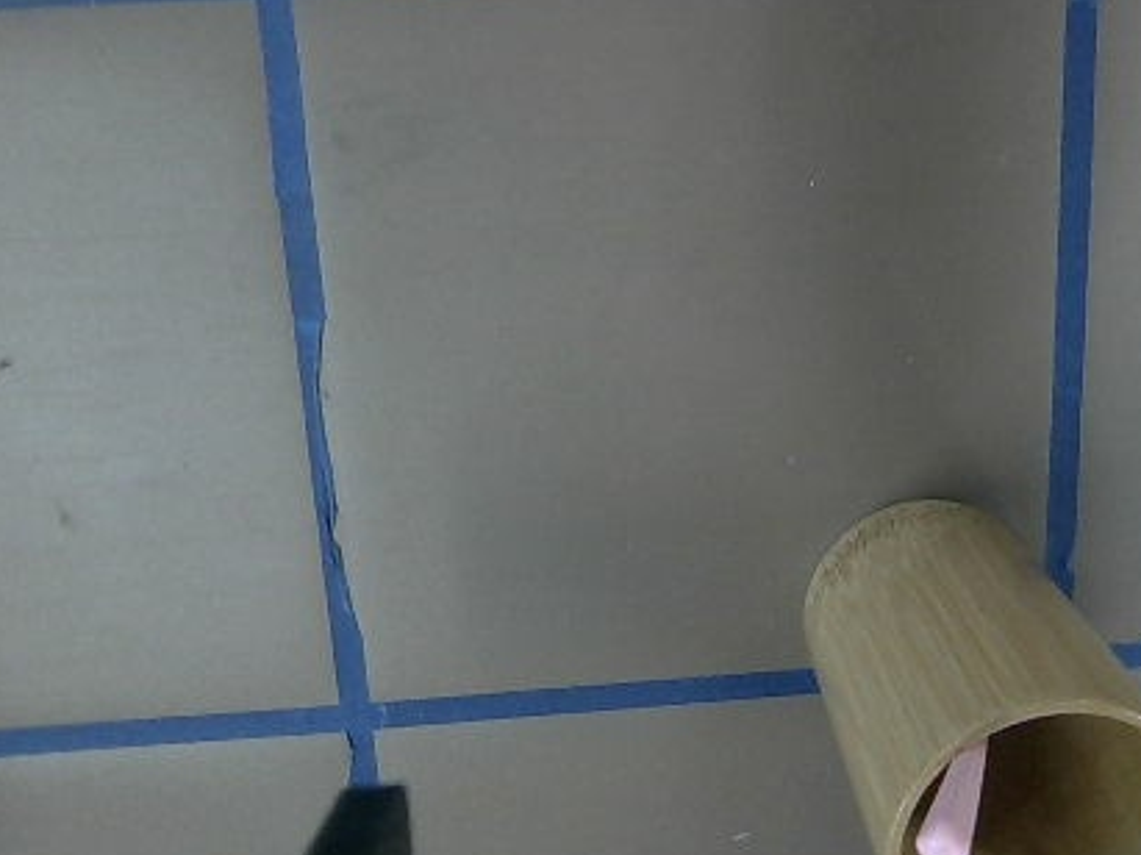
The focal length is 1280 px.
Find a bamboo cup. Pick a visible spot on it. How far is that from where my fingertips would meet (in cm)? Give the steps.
Where the fingertips would meet: at (796, 815), depth ≈ 16.0 cm
Bamboo cup: at (945, 639), depth ≈ 34.2 cm
Ahead = object depth − fingertip depth = 34.2 − 16.0 = 18.2 cm
Right of the fingertips ≈ 5.2 cm
Down from the fingertips ≈ 2.2 cm
Total distance = √(ahead² + right² + down²) = √(18.2² + 5.2² + 2.2²) = 19.1 cm
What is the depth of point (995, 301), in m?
0.408
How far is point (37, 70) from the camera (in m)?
0.369
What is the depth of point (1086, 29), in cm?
38.8
